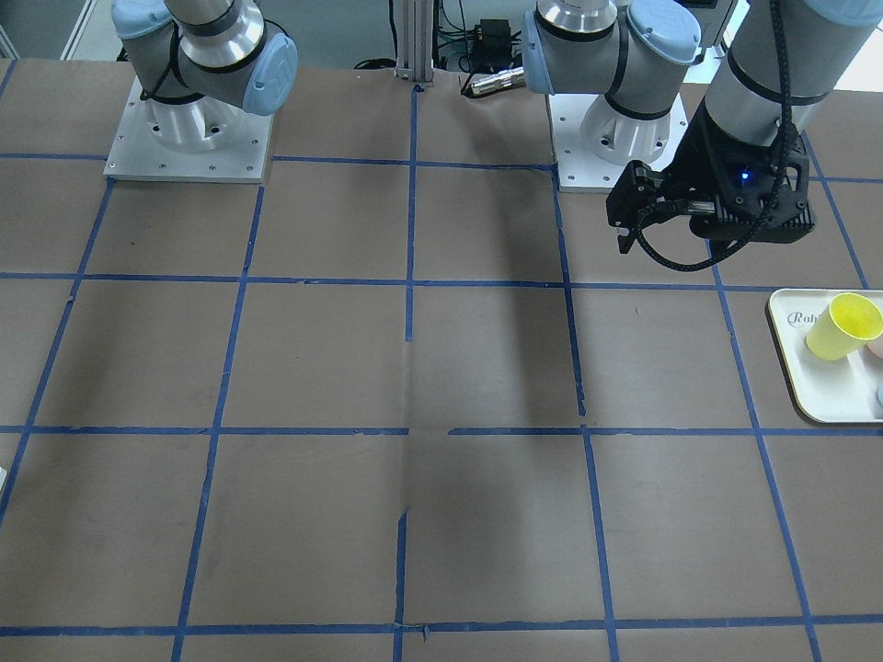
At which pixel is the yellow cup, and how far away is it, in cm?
(851, 320), 92.2 cm
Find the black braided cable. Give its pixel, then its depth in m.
(787, 103), 0.428 m
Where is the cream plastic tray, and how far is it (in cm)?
(841, 390), 91.0 cm
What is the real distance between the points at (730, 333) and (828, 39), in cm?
62.0
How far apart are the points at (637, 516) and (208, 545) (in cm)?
52.9
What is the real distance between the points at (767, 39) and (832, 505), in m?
0.66
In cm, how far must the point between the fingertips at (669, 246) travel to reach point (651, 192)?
10.1
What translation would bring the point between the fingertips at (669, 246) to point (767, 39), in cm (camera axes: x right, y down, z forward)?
-1.1, -10.0, -22.3
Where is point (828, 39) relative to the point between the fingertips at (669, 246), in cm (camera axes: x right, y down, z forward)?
1.6, -9.1, -24.3
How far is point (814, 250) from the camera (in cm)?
103.6
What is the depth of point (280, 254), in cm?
98.6
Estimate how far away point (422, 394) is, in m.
0.88
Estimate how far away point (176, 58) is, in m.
0.90
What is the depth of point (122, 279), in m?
0.95
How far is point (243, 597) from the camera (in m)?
0.74
